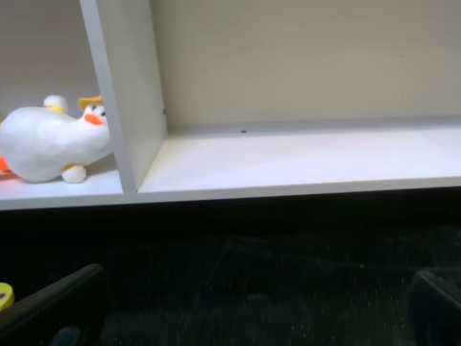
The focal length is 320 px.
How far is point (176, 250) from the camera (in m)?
0.368
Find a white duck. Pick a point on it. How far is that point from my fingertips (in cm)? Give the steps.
Where the fingertips would meet: pixel (259, 272), depth ≈ 9.9 cm
White duck: pixel (49, 142), depth ≈ 30.1 cm
Forward = object depth - fingertip depth = 30.1 - 9.9 = 20.2 cm
Right of the fingertips ≈ -20.2 cm
Down from the fingertips ≈ -6.3 cm
Total distance = √(forward² + right² + down²) = √(20.2² + (-20.2)² + (-6.3)²) = 29.3 cm
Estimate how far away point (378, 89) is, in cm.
47.8
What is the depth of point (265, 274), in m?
0.331
